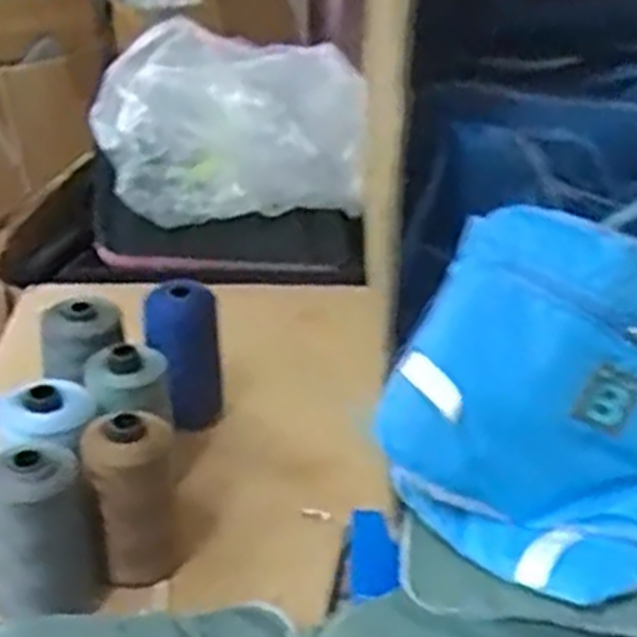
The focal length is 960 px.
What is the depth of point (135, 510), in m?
0.62
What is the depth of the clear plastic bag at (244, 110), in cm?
118.8
